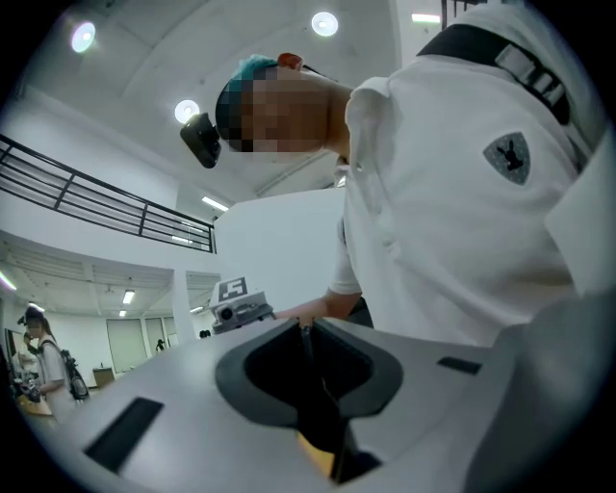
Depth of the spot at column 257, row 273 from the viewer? 2.34 meters
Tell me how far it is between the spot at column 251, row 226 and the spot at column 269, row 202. 0.55 meters
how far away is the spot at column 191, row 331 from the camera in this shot 1.66 meters
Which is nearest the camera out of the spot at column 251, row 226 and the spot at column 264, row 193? The spot at column 251, row 226
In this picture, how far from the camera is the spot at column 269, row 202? 2.58 meters
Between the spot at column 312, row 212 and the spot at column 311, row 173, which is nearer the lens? The spot at column 312, row 212
